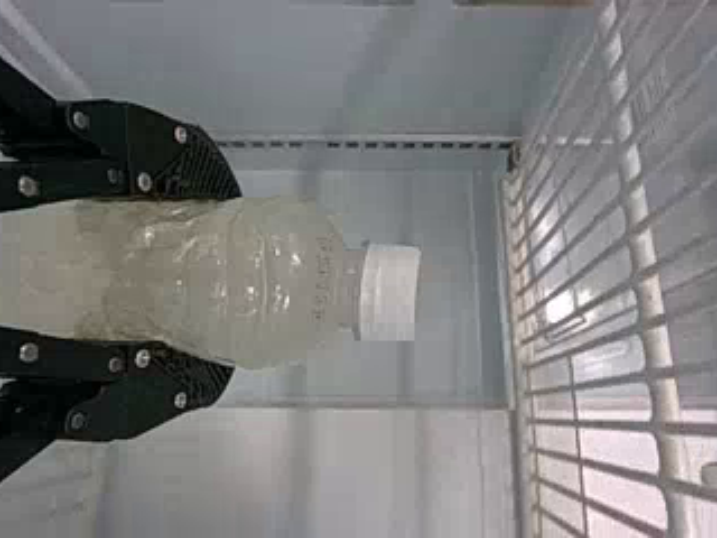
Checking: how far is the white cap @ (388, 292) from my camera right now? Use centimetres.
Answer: approximately 14.5 centimetres
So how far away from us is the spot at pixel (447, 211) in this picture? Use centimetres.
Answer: approximately 37.9 centimetres
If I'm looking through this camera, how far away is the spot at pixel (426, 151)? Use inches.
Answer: approximately 14.3 inches
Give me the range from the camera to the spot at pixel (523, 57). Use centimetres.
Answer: approximately 26.8 centimetres
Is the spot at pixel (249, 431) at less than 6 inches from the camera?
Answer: no
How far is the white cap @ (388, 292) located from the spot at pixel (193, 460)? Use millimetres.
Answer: approximately 244 millimetres
